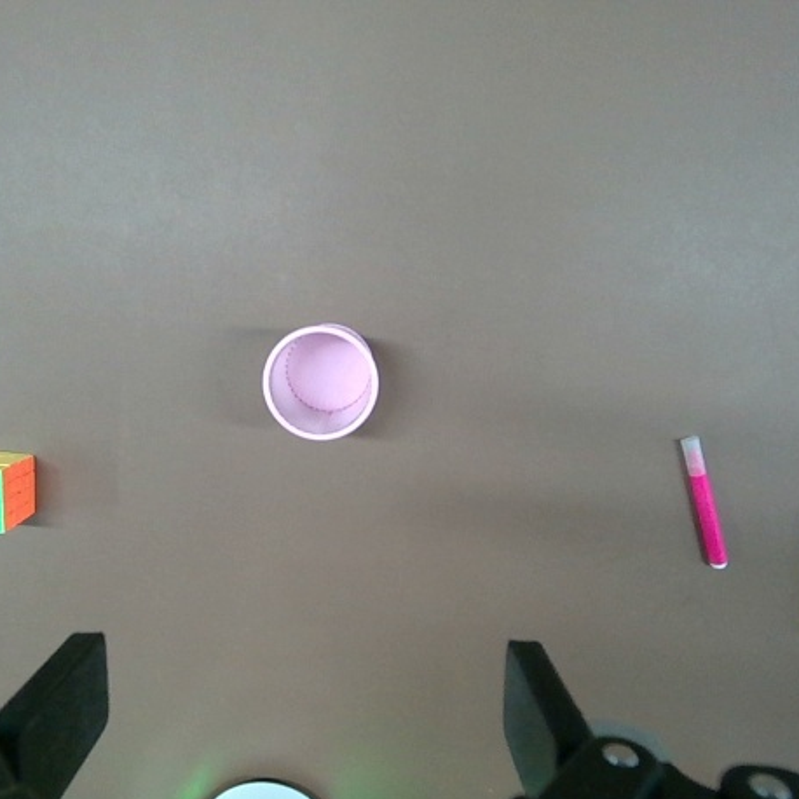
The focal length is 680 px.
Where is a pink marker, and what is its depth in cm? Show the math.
Position in the image: (695, 461)
Edges: (689, 437), (720, 567)
Span in the image = √((720 − 689)² + (567 − 437)²) = 134 px
True span ≈ 13.0 cm
Depth = focal length × true span ÷ span in the image = 680 × 13.0 ÷ 134 = 66.0 cm
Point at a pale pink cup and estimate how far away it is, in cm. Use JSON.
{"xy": [321, 374], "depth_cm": 60.8}
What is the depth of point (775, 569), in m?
0.64
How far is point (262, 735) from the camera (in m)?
0.70
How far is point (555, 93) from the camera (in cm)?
56.9
